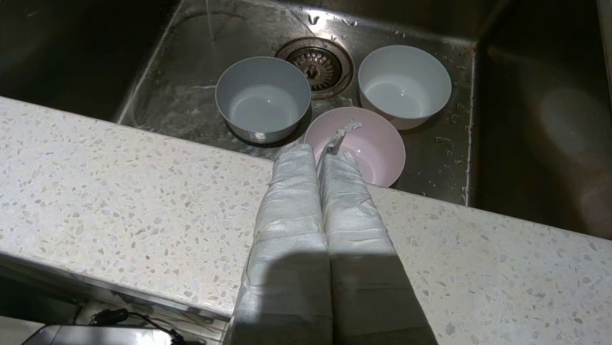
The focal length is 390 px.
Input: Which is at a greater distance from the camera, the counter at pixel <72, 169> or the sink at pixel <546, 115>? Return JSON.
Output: {"value": "sink"}
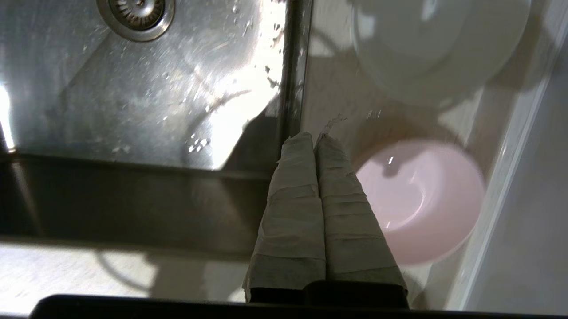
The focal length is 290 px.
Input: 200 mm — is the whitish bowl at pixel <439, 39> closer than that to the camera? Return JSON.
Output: {"value": false}
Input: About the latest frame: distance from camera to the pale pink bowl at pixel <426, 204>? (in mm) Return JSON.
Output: {"value_mm": 293}
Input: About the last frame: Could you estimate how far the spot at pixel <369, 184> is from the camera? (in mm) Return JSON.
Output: {"value_mm": 290}
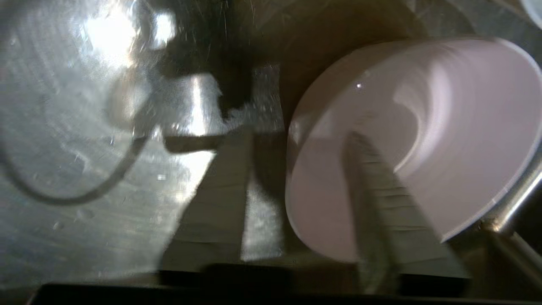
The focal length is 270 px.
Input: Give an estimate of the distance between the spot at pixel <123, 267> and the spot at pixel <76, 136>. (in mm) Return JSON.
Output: {"value_mm": 95}
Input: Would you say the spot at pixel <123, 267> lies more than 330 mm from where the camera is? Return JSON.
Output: {"value": false}
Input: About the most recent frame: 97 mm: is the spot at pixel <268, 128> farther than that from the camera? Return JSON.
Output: {"value": true}
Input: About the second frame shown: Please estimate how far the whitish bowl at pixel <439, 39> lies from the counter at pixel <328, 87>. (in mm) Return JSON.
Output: {"value_mm": 106}
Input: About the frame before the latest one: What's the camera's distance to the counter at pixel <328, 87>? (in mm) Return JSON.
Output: {"value_mm": 268}
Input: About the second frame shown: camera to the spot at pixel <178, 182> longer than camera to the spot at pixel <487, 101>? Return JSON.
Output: {"value": true}
